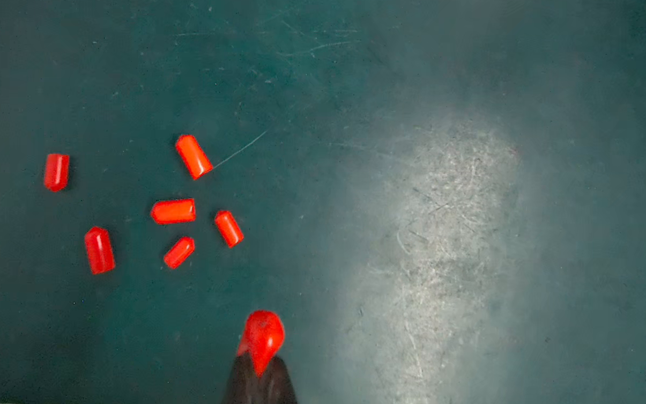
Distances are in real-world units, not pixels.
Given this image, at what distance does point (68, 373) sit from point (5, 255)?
0.231 ft

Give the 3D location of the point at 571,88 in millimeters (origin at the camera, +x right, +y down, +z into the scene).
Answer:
(150, -67, 249)

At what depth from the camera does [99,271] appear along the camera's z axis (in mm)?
182

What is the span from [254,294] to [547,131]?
0.20 metres

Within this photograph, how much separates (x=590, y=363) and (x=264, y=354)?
0.24 metres

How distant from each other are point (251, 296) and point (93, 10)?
18.1 centimetres

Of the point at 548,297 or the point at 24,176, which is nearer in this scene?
the point at 24,176

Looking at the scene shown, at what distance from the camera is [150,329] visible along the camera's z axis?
19.2 cm

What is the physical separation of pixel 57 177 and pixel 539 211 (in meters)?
0.28

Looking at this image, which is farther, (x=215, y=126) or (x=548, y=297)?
(x=548, y=297)

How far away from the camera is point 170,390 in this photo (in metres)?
0.20

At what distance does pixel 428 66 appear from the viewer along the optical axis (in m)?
0.23

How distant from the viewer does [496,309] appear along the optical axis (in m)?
0.24

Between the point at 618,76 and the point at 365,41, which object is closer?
the point at 365,41

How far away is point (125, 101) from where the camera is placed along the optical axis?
0.620 ft

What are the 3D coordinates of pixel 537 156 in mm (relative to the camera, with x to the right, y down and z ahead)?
(127, -27, 244)

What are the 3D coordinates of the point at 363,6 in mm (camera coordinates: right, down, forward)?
(23, -112, 221)

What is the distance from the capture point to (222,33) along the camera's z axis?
20.2cm

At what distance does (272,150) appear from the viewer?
20.8 centimetres

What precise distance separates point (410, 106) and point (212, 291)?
0.15 meters

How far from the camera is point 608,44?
10.03 inches
